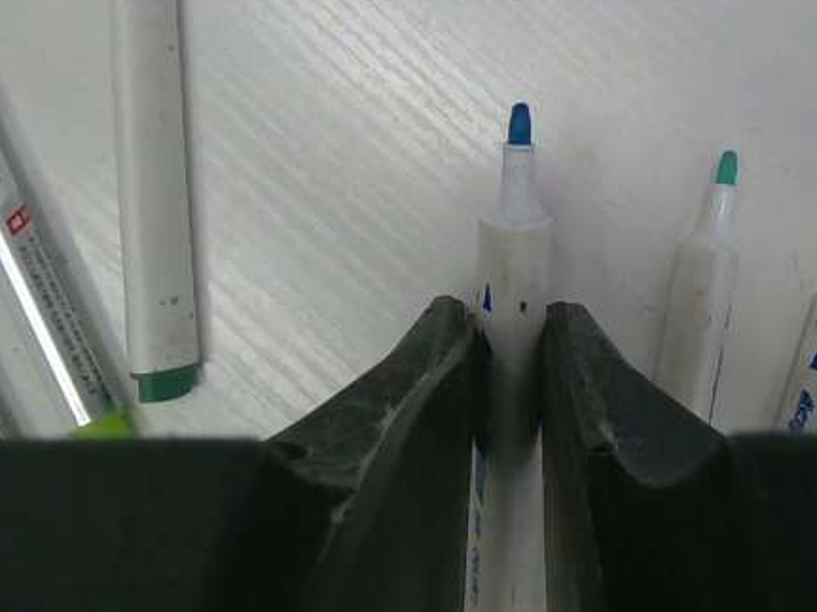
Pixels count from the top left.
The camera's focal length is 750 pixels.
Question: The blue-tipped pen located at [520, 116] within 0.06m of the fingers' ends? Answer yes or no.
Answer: yes

